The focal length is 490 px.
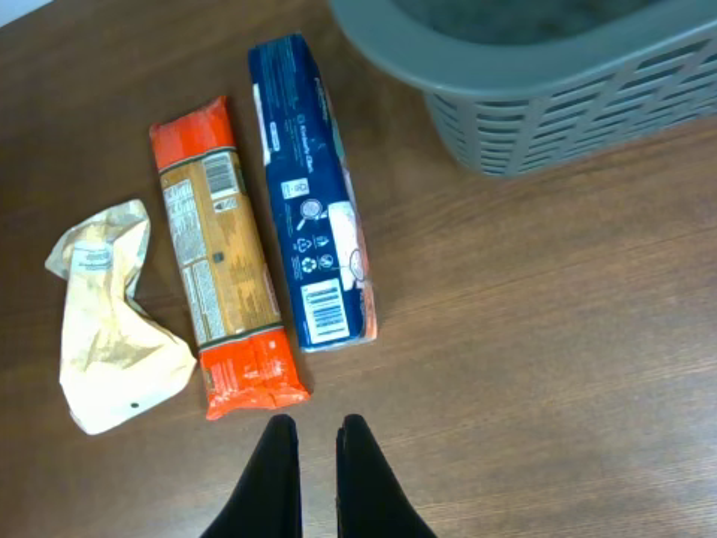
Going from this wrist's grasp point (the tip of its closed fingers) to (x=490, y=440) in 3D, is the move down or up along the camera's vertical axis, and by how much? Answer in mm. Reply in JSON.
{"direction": "down", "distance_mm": 109}

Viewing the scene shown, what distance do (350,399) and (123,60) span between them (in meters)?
0.453

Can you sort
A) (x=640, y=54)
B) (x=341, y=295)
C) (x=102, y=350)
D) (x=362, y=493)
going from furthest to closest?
1. (x=102, y=350)
2. (x=341, y=295)
3. (x=640, y=54)
4. (x=362, y=493)

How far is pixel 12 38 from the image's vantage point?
58.3 centimetres

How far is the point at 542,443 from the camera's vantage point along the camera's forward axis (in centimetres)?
39.9

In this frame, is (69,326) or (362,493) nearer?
(362,493)

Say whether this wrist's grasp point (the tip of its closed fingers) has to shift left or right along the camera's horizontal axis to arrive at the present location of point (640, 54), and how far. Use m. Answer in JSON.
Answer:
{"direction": "right", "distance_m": 0.095}

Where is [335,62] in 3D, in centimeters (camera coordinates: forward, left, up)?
(48.1, 2.3, 20.6)

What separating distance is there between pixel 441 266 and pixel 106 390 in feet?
1.101

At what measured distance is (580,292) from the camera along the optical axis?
0.407 metres

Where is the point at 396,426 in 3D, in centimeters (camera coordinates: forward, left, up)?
(42.5, -3.3, -13.8)

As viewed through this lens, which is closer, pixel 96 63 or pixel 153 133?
pixel 153 133

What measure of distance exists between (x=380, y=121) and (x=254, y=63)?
12.6 cm

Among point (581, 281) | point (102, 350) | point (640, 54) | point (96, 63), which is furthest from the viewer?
point (96, 63)

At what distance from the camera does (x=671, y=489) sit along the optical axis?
1.233 ft

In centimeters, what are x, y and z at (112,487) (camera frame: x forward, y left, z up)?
(47.6, 24.8, -22.1)

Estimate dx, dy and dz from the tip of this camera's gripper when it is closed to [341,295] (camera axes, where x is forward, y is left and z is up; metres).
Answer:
(0.280, 0.009, 0.014)

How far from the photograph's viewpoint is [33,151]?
0.552 m

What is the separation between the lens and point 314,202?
0.394m

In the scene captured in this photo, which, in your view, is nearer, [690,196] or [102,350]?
[690,196]

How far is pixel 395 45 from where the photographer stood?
0.553 ft

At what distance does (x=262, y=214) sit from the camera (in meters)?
0.478

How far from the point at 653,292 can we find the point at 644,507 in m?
0.166

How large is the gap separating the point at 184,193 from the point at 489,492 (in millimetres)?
385

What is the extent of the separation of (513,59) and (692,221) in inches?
12.63

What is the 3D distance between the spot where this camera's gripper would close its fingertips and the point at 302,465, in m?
0.375

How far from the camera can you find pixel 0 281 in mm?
539
